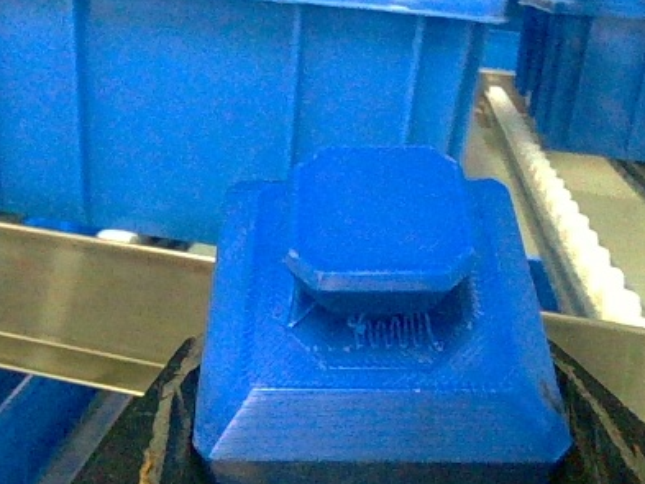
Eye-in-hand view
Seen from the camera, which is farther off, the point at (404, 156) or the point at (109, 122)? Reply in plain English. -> The point at (109, 122) is deeper.
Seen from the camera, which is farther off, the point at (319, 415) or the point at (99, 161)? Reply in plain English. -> The point at (99, 161) is deeper.
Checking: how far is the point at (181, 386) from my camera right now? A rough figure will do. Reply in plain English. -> It's roughly 8 cm from the lens.
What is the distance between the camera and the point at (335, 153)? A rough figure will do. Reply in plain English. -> The depth is 9 cm.
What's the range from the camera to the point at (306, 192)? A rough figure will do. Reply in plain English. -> Depth: 8 cm.
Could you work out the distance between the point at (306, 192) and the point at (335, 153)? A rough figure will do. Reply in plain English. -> Just about 1 cm.
